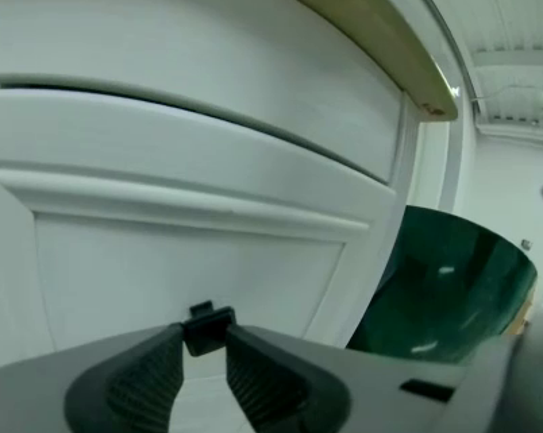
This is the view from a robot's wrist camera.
(1) distance camera pixel (x=180, y=132)
Solution: 9.6 cm.
(2) Along the viewing direction, how far away is pixel (x=118, y=122)?
Solution: 7.8 cm.
(3) In this picture, how far from the camera is pixel (x=97, y=331)?
Solution: 8.6 cm.
(4) Am I right that pixel (x=307, y=107) is closer to the camera than pixel (x=142, y=163), or not? True or false?
Solution: False.
(5) How far is pixel (x=272, y=232) away from pixel (x=142, y=163)?
Solution: 9.1 cm.
(6) How far back from the lens is pixel (x=245, y=296)?
Solution: 13.9 cm.
(7) How far is pixel (x=307, y=107) to pixel (x=245, y=296)?
Solution: 13.0 cm.
(8) What is the true 3D distance from pixel (x=180, y=132) to pixel (x=97, y=331)?
Solution: 13.5 cm.
